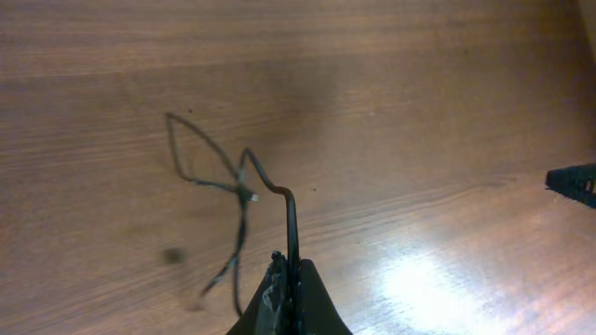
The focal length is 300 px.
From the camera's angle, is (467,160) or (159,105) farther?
(467,160)

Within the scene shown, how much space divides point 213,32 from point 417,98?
345 millimetres

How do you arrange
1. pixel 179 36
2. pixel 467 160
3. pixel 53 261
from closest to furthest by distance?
pixel 53 261
pixel 179 36
pixel 467 160

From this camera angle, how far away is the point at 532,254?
56.5 cm

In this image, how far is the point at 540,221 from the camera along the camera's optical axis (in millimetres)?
585

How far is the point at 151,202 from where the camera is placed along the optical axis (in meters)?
0.358

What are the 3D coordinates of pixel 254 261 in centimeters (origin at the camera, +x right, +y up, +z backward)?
(-5.7, -12.0, -39.0)

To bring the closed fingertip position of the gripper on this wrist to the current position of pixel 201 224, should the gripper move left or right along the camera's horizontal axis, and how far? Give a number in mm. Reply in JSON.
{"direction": "left", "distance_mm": 119}

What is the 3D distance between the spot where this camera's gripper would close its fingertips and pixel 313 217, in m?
0.332

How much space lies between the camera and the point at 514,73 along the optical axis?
61.6 centimetres

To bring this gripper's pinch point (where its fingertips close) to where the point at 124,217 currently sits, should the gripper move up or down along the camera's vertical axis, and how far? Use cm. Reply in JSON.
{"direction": "down", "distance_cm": 2.3}

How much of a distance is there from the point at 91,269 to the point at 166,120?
188mm

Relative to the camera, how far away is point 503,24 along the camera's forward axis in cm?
62.4

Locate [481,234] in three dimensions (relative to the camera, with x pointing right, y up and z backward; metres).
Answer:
(0.323, -0.118, -0.528)

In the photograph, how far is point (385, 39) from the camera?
51.2cm

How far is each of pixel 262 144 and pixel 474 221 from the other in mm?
396

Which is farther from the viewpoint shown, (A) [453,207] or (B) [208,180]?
(A) [453,207]

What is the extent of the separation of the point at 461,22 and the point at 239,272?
1.982 ft

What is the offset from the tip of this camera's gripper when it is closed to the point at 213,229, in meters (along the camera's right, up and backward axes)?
(-0.105, -0.043, -0.283)

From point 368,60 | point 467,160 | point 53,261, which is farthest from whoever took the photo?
point 467,160

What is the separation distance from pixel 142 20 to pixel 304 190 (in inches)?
11.99

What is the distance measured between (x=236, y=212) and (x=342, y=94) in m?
0.240

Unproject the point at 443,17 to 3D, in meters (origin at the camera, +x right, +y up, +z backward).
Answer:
(0.275, 0.286, -0.567)

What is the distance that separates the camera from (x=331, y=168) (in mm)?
445

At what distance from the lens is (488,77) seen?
0.587m

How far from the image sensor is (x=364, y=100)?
481 mm
